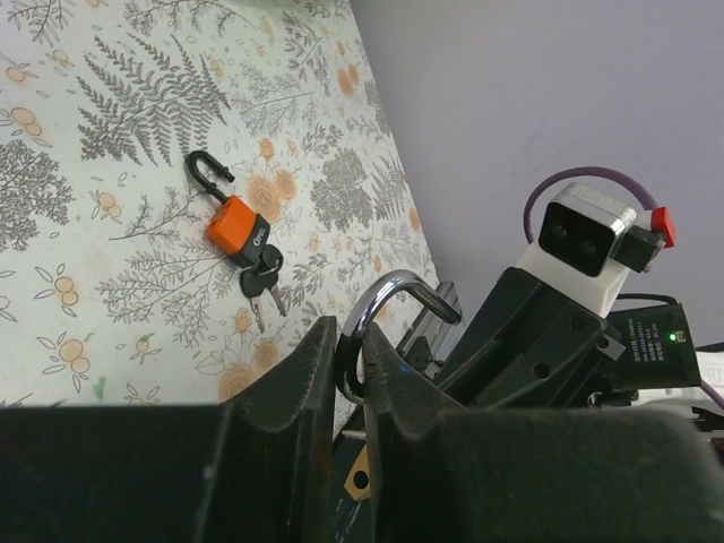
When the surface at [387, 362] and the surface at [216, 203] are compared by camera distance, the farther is the surface at [216, 203].
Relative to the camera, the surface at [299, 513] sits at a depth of 0.066 m.
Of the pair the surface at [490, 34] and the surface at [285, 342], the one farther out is the surface at [490, 34].
